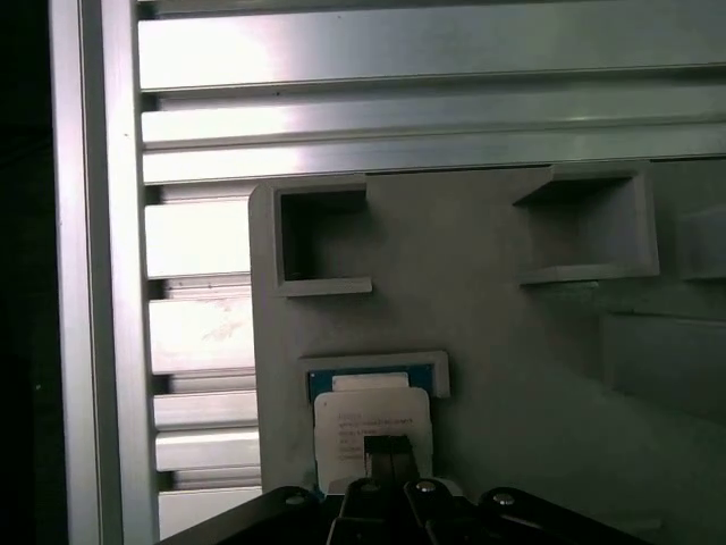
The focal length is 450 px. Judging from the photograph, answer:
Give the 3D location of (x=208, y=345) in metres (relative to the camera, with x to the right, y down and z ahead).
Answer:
(-0.064, 0.029, 0.188)

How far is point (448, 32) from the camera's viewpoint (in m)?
0.193

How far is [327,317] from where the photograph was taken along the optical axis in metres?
0.182

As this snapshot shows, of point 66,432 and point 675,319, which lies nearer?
point 675,319

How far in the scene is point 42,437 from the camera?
99.1 centimetres

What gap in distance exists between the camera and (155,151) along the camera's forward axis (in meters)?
0.191

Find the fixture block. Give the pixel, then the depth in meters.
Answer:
(512, 374), 0.182 meters

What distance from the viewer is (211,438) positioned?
0.187 metres

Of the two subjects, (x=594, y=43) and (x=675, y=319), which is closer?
(x=675, y=319)

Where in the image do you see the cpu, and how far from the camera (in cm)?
[362, 416], 16.5 cm

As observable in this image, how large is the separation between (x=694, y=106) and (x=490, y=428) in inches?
6.50

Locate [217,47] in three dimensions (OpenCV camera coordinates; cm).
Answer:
(-6.2, -9.9, 19.2)

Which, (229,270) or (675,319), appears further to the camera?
(229,270)

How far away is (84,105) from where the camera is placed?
18.9cm

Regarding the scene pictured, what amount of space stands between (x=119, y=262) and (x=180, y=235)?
0.028 meters

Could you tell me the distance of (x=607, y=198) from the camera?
0.161 meters

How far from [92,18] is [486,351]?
219 millimetres

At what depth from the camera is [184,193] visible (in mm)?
192

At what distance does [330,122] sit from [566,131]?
102 mm
